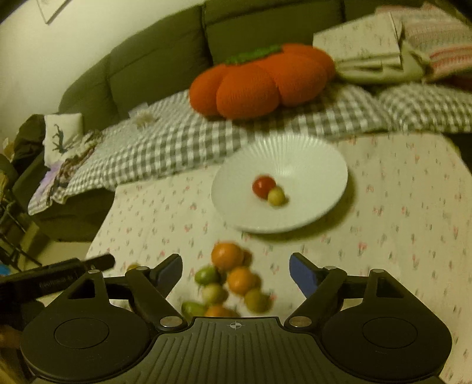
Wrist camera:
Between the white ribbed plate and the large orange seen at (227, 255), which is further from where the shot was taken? The farther one is the white ribbed plate.
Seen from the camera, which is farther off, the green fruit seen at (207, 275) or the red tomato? Probably the red tomato.
